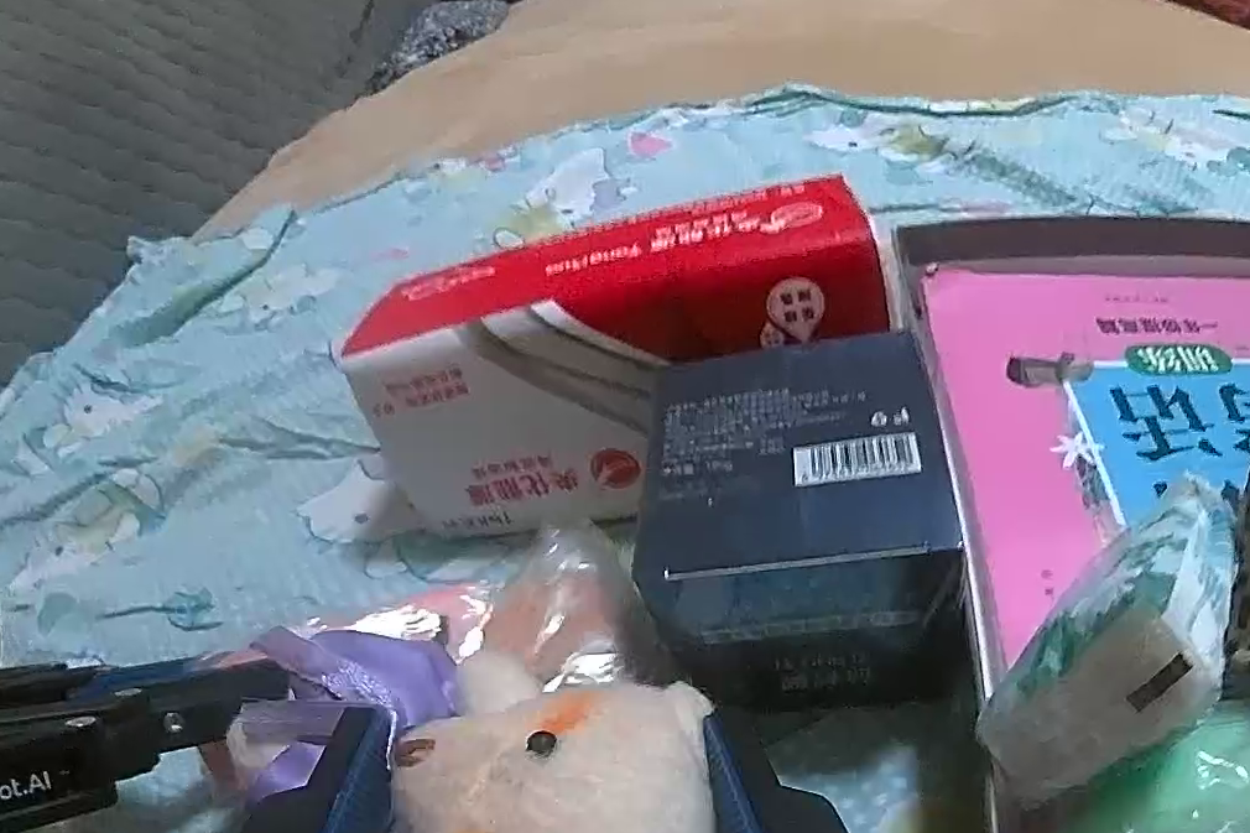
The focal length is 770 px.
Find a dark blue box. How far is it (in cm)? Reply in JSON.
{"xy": [798, 534], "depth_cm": 15.9}
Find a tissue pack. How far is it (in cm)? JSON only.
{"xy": [1120, 657], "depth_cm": 10.2}
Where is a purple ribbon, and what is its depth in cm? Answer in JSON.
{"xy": [396, 680], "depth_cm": 13.1}
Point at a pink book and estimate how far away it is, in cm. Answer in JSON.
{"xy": [1060, 373], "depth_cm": 23.2}
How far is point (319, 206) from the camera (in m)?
0.668
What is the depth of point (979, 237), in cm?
26.9
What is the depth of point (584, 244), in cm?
24.4
